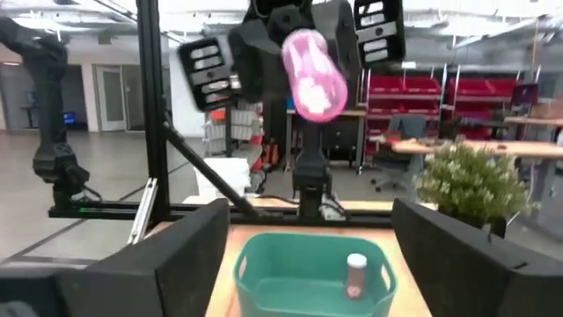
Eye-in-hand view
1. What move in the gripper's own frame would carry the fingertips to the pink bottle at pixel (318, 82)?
For the jaws to reach the pink bottle at pixel (318, 82), they need to travel 0.2 inches right, 1.7 inches up and 1.7 inches forward.
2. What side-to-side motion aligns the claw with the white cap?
The sideways correction needed to align the end effector with the white cap is 3.8 inches right.
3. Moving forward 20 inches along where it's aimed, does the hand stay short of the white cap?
No
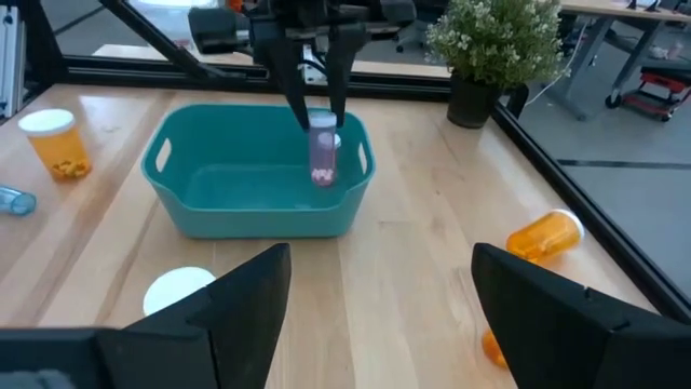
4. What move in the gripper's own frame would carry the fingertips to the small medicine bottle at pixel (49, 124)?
For the jaws to reach the small medicine bottle at pixel (49, 124), they need to travel 12.2 inches left, 0.0 inches up and 10.0 inches forward.
